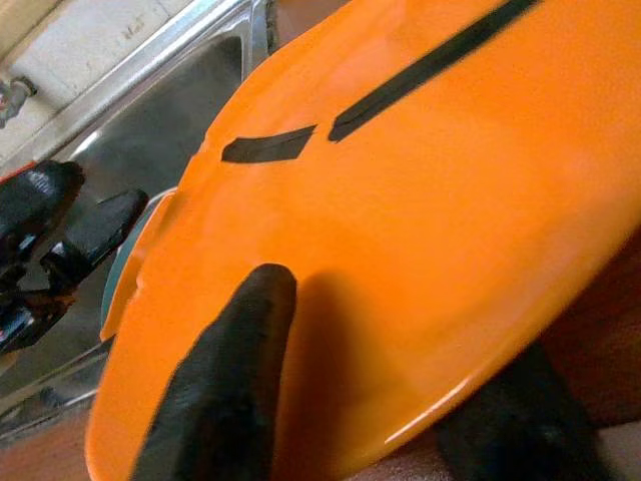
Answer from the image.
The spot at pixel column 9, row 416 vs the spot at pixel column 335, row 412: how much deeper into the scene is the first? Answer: The difference in camera distance, the spot at pixel column 9, row 416 minus the spot at pixel column 335, row 412, is 6.0 inches.
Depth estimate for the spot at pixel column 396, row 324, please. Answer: The depth of the spot at pixel column 396, row 324 is 3.2 inches.
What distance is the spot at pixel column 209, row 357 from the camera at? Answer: Along the camera's viewing axis, the spot at pixel column 209, row 357 is 2.6 inches out.
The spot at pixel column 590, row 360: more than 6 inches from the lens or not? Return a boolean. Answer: False
